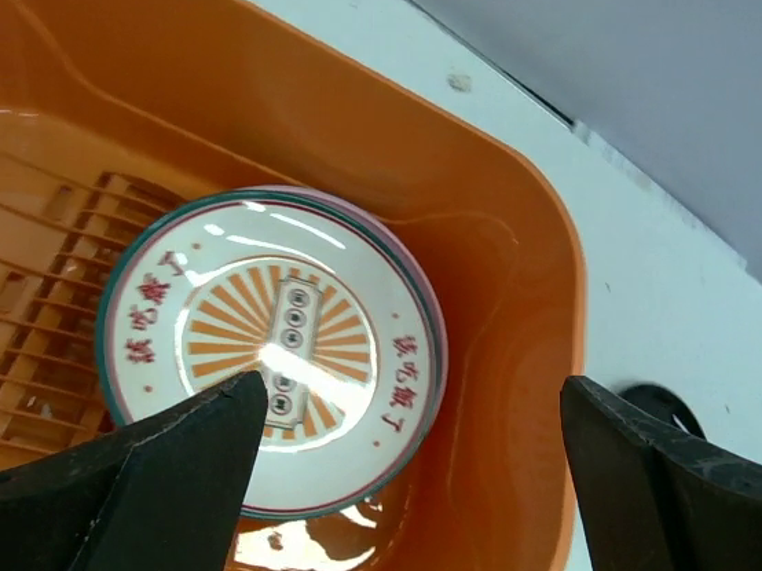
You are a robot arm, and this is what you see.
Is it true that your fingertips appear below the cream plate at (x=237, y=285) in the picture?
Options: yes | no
yes
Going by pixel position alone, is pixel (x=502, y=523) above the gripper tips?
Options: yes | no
no
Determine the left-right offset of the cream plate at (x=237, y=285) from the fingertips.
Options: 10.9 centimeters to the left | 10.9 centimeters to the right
10.9 centimeters to the left
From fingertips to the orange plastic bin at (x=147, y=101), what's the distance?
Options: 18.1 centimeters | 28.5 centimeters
28.5 centimeters
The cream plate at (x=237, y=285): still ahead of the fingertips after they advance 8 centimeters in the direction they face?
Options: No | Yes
Yes
